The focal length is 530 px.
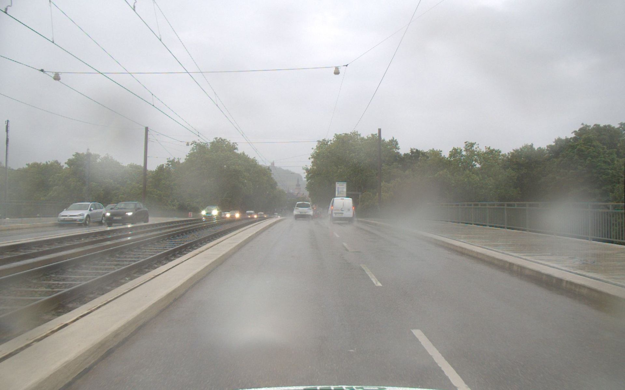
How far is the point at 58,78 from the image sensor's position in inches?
1045

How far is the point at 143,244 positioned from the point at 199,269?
21.6 ft

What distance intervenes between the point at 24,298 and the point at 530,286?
329 inches

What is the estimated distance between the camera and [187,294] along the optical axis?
8116mm

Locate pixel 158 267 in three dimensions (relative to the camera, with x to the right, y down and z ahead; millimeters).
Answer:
(-3295, 1498, 10845)

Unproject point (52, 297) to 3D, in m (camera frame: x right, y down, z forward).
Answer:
(-3.89, 1.48, 7.72)

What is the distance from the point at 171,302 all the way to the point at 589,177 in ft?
201

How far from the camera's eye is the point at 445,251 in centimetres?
1598

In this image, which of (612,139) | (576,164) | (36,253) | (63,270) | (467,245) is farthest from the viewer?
(612,139)

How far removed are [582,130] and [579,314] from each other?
2968 inches

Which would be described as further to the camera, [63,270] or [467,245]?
[467,245]

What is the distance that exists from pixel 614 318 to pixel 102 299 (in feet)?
23.2

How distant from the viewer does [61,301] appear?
699 cm

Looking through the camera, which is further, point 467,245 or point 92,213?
point 92,213

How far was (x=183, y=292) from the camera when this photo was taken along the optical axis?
26.6ft

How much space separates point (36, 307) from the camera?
21.2 feet

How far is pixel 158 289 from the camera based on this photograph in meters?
7.62

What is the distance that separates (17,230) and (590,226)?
2778cm

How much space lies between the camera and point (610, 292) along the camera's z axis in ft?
26.5

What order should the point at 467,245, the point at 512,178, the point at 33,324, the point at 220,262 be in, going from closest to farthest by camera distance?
the point at 33,324
the point at 220,262
the point at 467,245
the point at 512,178

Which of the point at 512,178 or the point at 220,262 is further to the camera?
the point at 512,178

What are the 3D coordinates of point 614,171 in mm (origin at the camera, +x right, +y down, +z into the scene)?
(32723, -2114, 57970)

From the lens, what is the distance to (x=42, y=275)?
9.63 metres
